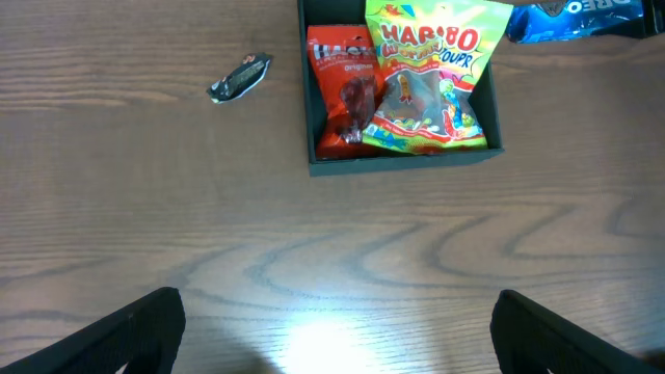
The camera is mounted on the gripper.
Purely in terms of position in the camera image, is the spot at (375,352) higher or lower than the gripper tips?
In the camera image, the spot at (375,352) appears lower than the gripper tips.
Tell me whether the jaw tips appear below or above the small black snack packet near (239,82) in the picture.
The jaw tips appear below the small black snack packet near (239,82) in the picture.
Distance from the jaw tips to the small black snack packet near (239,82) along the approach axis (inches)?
Still 13.3 in.
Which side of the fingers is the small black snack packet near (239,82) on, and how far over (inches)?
From here, 4.4 in left.
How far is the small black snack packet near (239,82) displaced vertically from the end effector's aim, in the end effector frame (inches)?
Looks like 0.3 in up.
